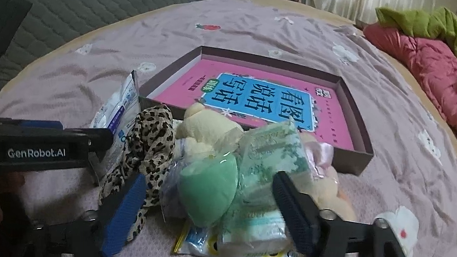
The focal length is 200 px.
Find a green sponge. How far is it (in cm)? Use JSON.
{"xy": [209, 181], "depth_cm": 12.0}
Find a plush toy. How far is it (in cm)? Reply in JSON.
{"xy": [323, 190], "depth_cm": 13.4}
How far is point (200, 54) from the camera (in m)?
0.414
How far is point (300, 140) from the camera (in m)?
0.149
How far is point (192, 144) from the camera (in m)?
0.177
